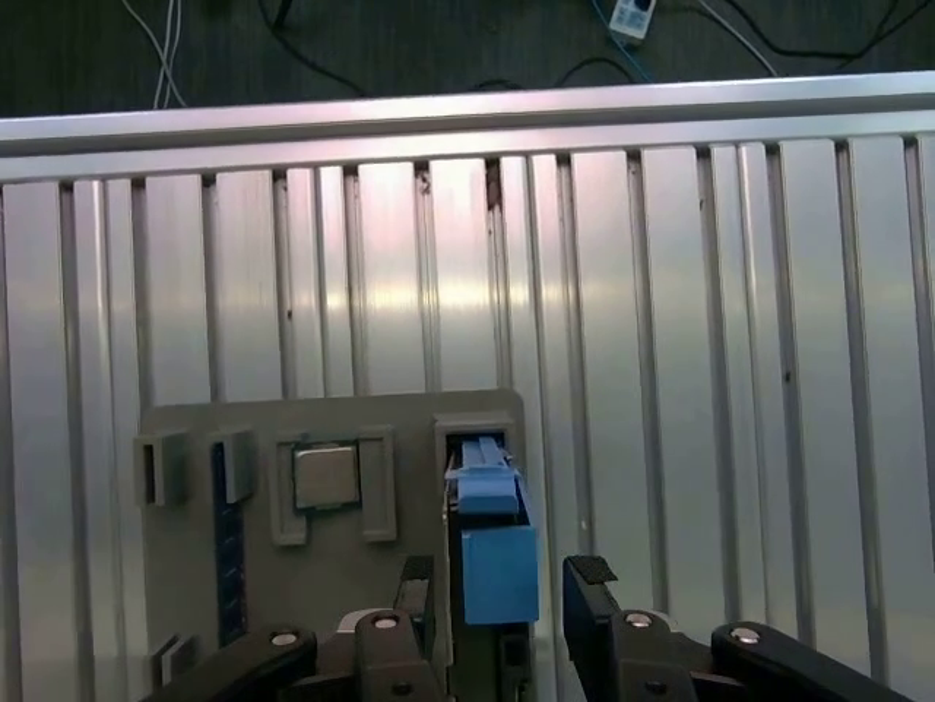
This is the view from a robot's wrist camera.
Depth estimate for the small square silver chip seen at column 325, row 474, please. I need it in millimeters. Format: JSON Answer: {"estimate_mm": 302}
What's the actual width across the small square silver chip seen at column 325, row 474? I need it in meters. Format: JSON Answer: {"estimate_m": 0.03}
